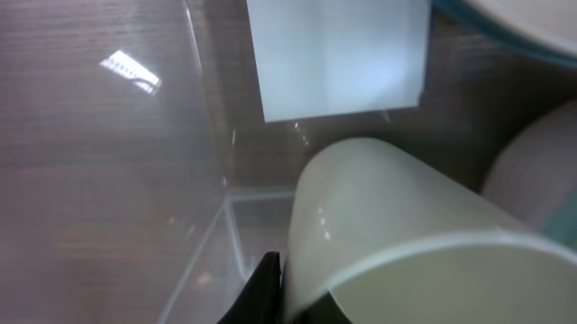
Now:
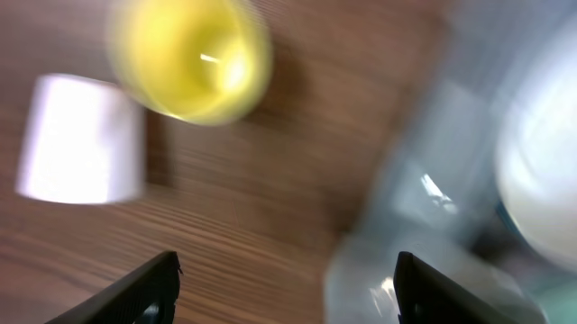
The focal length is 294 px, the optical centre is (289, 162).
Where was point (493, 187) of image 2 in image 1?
out of view
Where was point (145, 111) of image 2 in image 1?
out of view
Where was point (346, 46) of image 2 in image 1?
out of view
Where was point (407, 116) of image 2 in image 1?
out of view
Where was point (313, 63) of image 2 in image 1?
out of view
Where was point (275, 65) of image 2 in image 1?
out of view
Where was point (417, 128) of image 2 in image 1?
out of view
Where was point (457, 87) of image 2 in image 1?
out of view
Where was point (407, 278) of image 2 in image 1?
on the gripper
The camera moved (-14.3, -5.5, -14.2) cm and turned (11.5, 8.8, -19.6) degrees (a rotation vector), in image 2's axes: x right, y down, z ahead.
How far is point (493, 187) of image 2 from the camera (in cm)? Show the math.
Match in image 1: out of view, so can't triangulate
Depth by eye ≈ 27.3 cm
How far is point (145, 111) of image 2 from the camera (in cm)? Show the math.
Match in image 1: out of view, so can't triangulate
Depth by eye ≈ 25.2 cm
